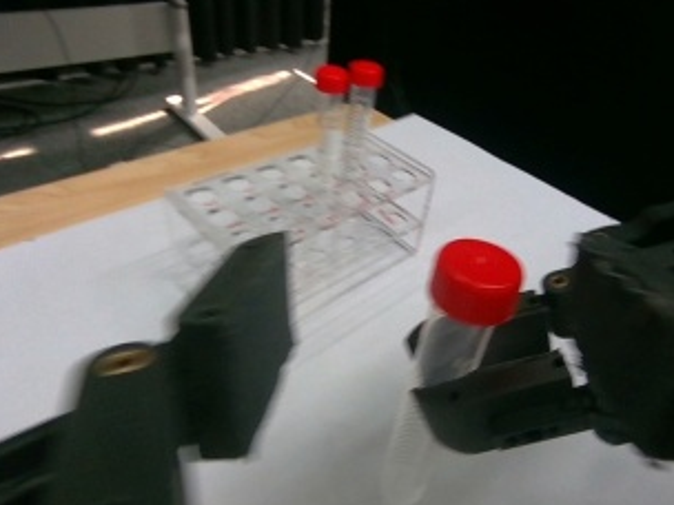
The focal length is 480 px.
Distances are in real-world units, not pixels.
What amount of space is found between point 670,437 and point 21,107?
2.120 meters

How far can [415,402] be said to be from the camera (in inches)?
4.92

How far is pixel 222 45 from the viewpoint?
88.63 inches

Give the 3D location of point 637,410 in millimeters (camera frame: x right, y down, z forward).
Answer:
(50, 26, 75)

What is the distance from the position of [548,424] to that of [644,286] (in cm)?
5.6

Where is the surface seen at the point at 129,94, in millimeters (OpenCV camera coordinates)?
(-786, -607, 1923)

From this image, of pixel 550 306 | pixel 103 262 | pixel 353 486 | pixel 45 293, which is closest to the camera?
pixel 550 306

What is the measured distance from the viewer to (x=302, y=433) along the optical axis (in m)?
0.254

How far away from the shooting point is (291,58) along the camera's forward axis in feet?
7.790

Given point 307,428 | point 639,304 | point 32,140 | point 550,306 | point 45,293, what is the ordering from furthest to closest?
point 32,140, point 45,293, point 307,428, point 550,306, point 639,304

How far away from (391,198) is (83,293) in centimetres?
20.3

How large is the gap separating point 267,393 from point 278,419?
0.183 metres

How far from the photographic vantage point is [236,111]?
1.892 meters

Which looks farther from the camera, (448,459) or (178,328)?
(448,459)

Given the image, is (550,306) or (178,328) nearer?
(178,328)

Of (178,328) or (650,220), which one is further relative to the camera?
(650,220)

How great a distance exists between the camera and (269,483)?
0.233 m

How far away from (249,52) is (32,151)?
114.0cm

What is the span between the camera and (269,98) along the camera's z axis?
6.593 feet

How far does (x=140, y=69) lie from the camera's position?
2.102 m

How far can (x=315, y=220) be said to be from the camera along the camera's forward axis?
0.281 meters

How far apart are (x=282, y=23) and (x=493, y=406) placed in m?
2.554

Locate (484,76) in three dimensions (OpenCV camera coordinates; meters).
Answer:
(0.368, -0.439, 1.166)
